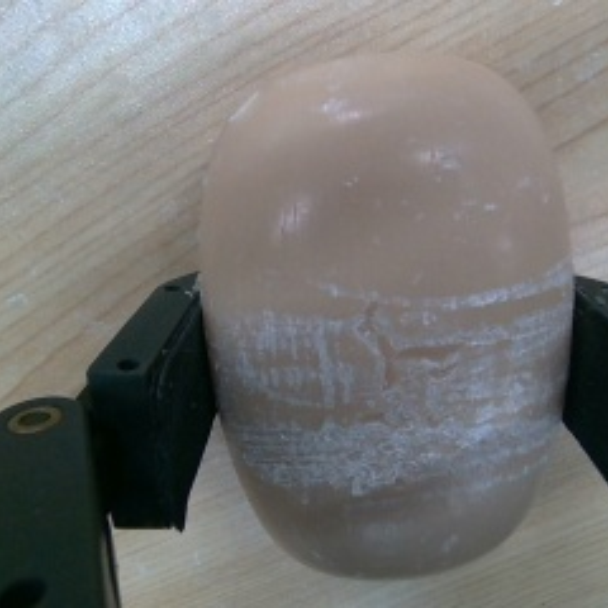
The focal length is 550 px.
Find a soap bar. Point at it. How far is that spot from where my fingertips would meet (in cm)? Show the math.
Where the fingertips would meet: at (378, 314), depth ≈ 11.2 cm
Soap bar: at (386, 257), depth ≈ 6.5 cm
Ahead = object depth - fingertip depth = 6.5 - 11.2 = -4.7 cm
Right of the fingertips ≈ -0.3 cm
Down from the fingertips ≈ -0.7 cm
Straight-line distance = √(ahead² + right² + down²) = √((-4.7)² + (-0.3)² + (-0.7)²) = 4.8 cm
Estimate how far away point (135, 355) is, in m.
0.066
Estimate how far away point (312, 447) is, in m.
0.074
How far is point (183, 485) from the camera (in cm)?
7.4
